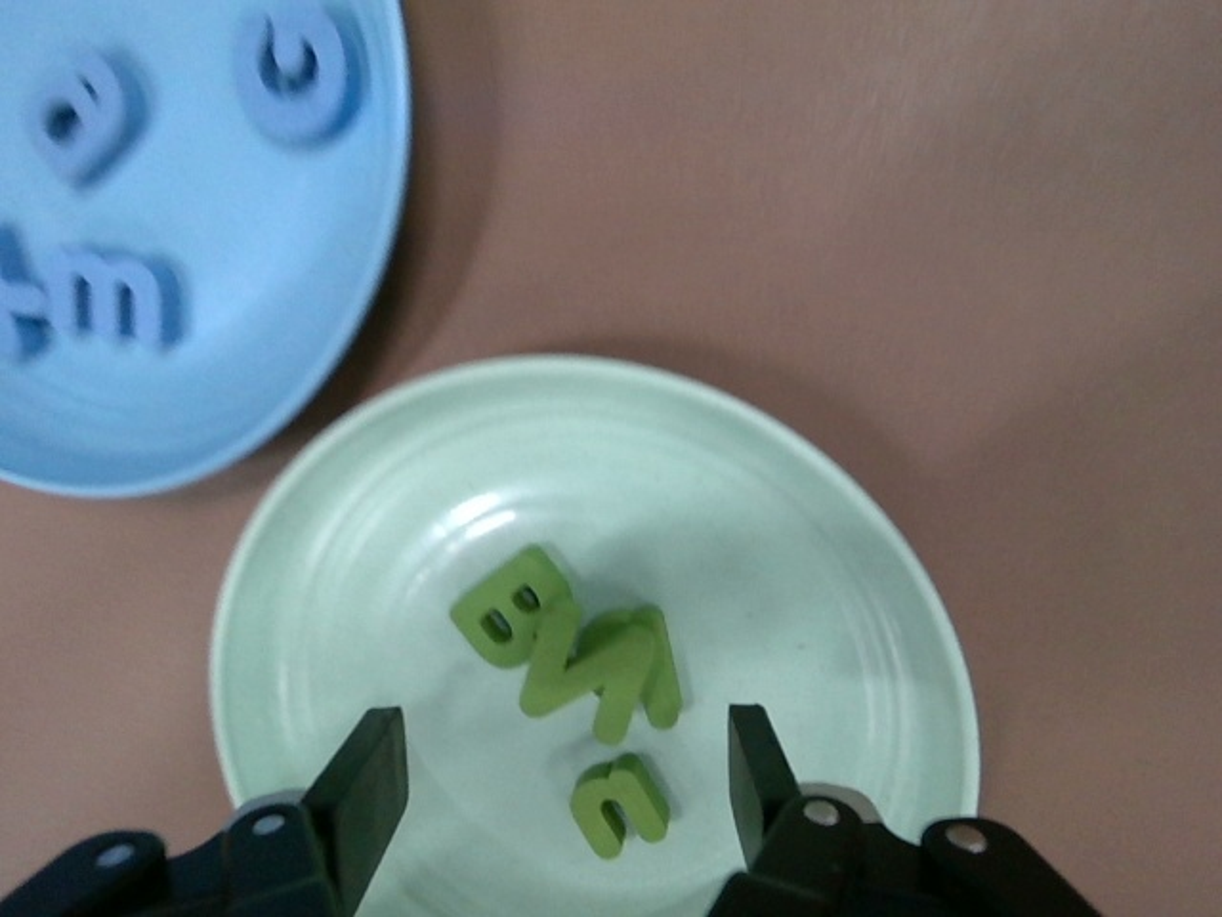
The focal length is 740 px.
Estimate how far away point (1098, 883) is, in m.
0.195
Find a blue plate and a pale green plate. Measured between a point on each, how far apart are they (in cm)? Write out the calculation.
Blue plate: pixel (163, 180), depth ≈ 20.2 cm
Pale green plate: pixel (673, 497), depth ≈ 19.1 cm
Offset across the image ≈ 16.4 cm
Depth offset = 20.2 - 19.1 = 1.1 cm
Distance = √(offset across the image² + depth offset²) = √(16.4² + 1.1²) = 16.4 cm
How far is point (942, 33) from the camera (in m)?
0.167
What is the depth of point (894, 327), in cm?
18.0
